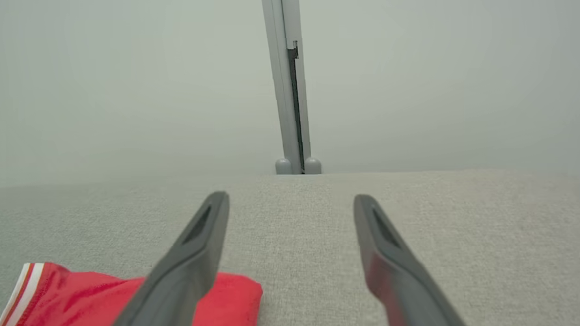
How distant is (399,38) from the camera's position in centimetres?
59.6

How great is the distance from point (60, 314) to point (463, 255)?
342 mm

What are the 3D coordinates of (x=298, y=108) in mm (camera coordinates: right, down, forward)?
(18, -119, 703)

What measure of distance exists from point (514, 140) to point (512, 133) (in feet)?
0.057

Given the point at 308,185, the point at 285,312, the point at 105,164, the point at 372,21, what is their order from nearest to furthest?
1. the point at 285,312
2. the point at 308,185
3. the point at 372,21
4. the point at 105,164

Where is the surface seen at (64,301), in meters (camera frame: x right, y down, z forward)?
(-0.180, 0.111, 0.243)

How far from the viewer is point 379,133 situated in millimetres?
688

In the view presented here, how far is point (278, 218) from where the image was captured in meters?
0.358

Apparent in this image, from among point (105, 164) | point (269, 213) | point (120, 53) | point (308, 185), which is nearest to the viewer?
point (269, 213)

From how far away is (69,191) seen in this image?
496mm

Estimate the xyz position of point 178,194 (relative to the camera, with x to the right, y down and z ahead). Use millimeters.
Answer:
(-157, 44, 443)

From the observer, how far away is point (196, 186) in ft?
1.510

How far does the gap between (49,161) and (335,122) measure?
79.4 centimetres

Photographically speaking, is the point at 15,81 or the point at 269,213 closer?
the point at 269,213

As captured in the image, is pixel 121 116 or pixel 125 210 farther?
pixel 121 116

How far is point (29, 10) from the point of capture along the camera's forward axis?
26.86 inches

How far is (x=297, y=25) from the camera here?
2.019 feet

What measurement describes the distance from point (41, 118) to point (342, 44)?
0.767 metres

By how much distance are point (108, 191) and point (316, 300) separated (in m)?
0.383

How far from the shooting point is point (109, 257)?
32.8 centimetres

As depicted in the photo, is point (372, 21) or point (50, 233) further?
point (372, 21)

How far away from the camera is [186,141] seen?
770 mm

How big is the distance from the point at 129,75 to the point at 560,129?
0.916 meters
